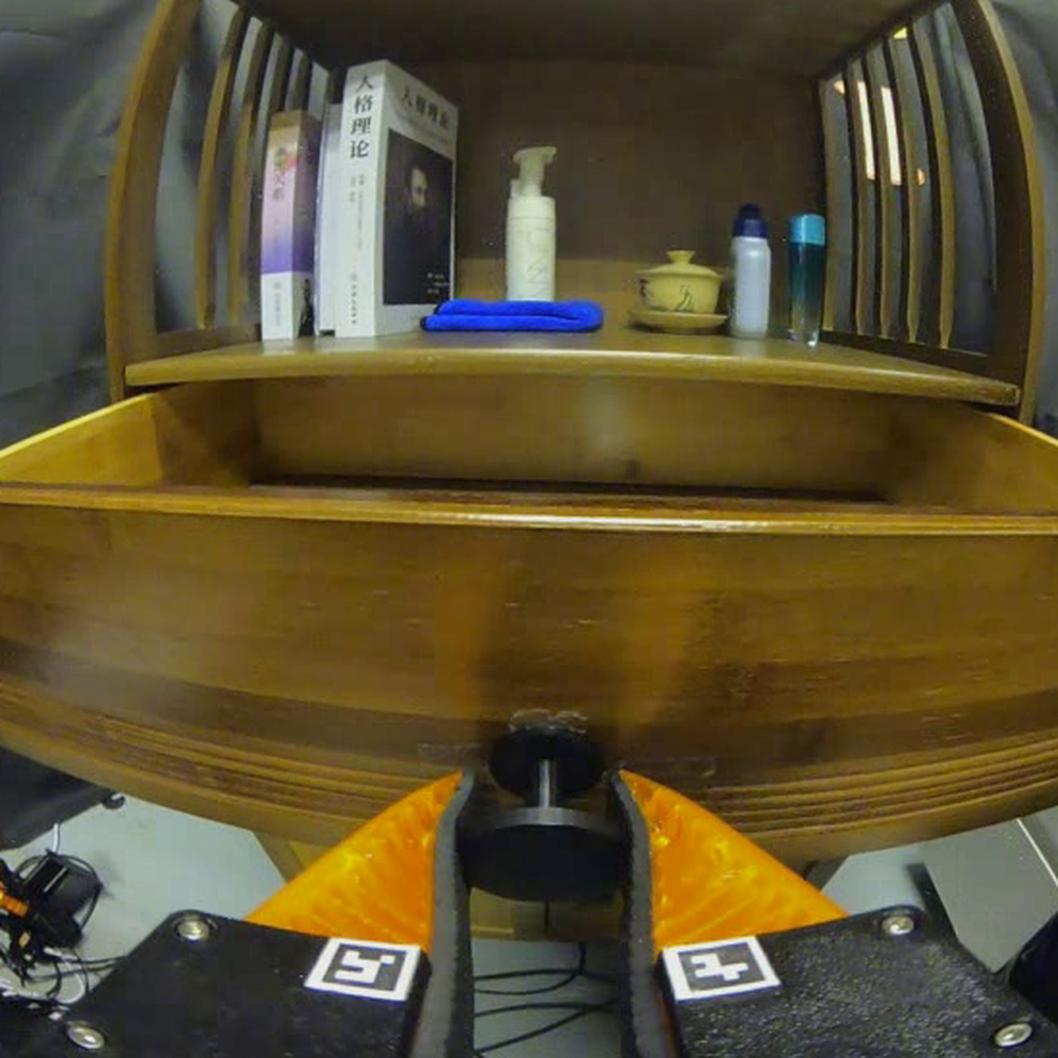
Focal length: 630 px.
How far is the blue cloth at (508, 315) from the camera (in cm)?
50.9
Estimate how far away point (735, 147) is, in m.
0.53
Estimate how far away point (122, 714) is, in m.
0.16
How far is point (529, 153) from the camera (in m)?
0.47
